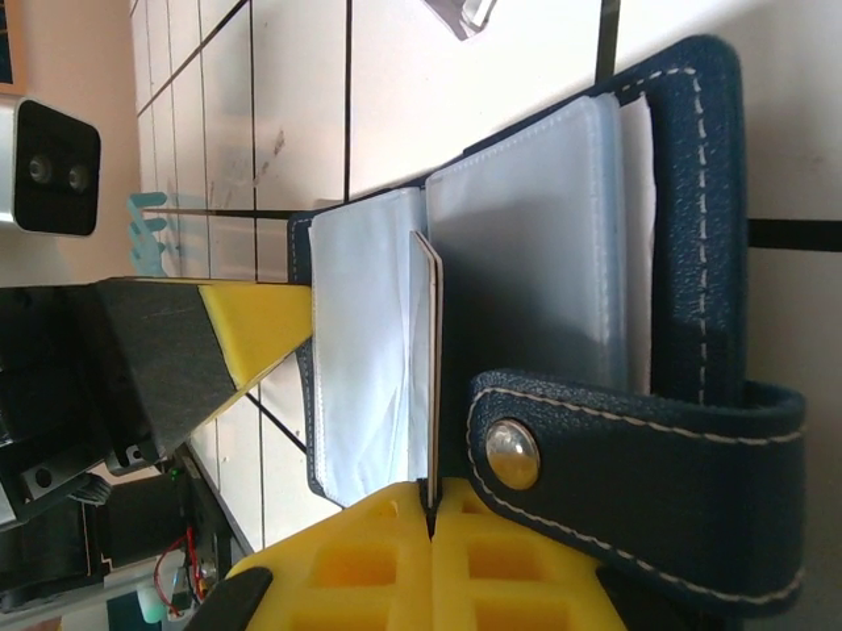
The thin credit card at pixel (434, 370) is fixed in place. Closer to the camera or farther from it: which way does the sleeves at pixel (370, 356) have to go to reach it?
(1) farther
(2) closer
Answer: (2)
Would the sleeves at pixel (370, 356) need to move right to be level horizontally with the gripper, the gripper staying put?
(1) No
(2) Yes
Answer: (2)
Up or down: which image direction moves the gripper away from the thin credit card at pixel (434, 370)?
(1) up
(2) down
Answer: (2)
